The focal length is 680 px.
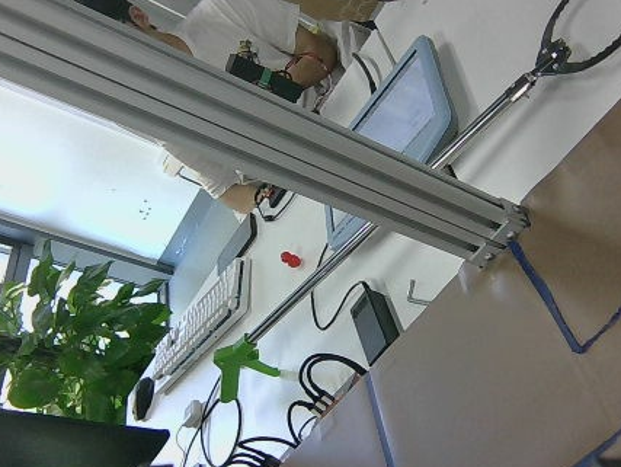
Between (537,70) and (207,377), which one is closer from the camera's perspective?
(537,70)

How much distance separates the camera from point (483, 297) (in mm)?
644

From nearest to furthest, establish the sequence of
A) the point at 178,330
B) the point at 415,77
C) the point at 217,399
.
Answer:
the point at 415,77 → the point at 217,399 → the point at 178,330

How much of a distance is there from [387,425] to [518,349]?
0.623 feet

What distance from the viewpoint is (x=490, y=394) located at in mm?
599

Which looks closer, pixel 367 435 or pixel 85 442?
pixel 367 435

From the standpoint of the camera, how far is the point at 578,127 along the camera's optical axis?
27.88 inches

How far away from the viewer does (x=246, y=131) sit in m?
0.507

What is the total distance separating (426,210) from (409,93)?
0.427 metres

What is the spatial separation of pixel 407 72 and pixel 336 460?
0.554 meters

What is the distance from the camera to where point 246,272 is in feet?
4.395

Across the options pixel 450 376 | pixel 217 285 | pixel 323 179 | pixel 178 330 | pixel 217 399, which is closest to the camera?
pixel 323 179

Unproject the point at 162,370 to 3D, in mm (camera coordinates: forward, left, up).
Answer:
(1536, 334, -308)

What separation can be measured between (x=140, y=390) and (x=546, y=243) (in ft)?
4.171

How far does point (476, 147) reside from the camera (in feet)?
2.783

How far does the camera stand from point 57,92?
464 millimetres

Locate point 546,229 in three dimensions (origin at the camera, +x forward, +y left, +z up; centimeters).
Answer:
(60.1, -21.1, 0.4)

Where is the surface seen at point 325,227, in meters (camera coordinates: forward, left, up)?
(1.127, -0.024, 0.010)

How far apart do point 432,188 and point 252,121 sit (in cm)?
16.8

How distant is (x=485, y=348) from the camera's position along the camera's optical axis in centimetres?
62.4

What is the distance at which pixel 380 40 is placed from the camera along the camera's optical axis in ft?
3.873

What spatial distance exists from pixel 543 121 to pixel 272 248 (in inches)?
25.47

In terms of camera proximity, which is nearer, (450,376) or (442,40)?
(450,376)
